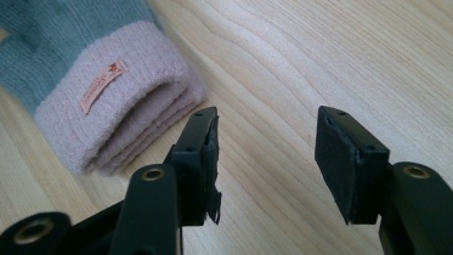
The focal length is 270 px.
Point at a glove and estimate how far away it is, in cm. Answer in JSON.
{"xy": [86, 61], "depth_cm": 14.1}
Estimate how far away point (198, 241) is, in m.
0.143
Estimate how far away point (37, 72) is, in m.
0.169
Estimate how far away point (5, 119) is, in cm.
17.6
